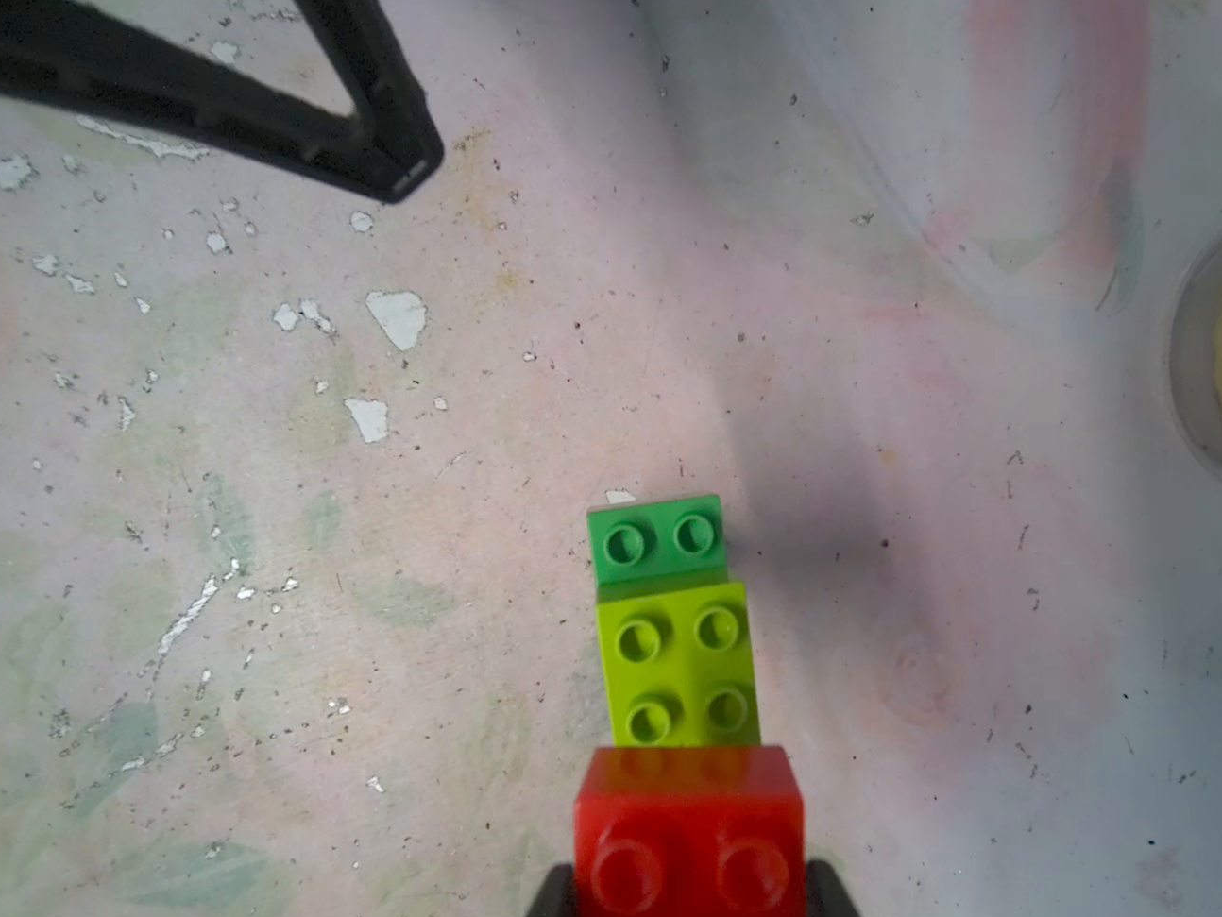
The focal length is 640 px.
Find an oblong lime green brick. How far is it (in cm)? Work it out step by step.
Location: (676, 649)
Opposite edges: (605, 679), (751, 662)
Span in the image = sqrt((751 - 605)^2 + (679 - 662)^2) = 147 px
True span: about 2.6 cm
Depth = focal length * true span / span in the image = 640 * 2.6 / 147 = 11.3 cm
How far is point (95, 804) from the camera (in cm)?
23.3
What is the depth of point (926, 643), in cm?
27.1
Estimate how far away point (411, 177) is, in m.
0.11
